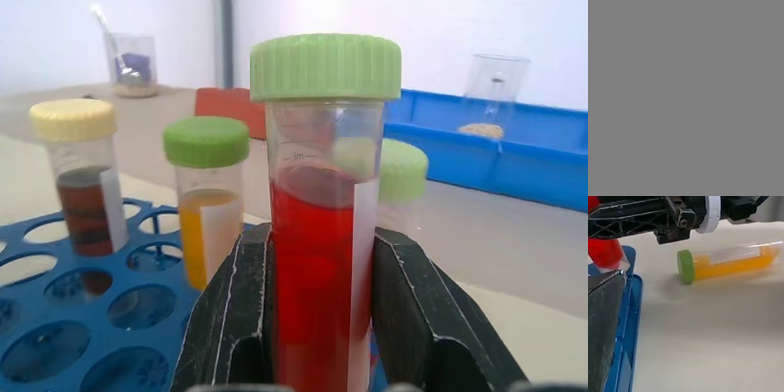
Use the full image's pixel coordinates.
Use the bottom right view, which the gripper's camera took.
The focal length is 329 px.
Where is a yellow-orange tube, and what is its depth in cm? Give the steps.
Position in the image: (727, 261)
Endpoints: (678, 267), (776, 259)
Apparent size = sqrt((776 - 678)^2 + (267 - 259)^2) = 98 px
True size: about 10.6 cm
Distance = focal length * true size / apparent size = 329 * 10.6 / 98 = 35.6 cm
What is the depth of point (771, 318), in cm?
30.0
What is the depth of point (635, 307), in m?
0.30
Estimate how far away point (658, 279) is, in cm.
34.7
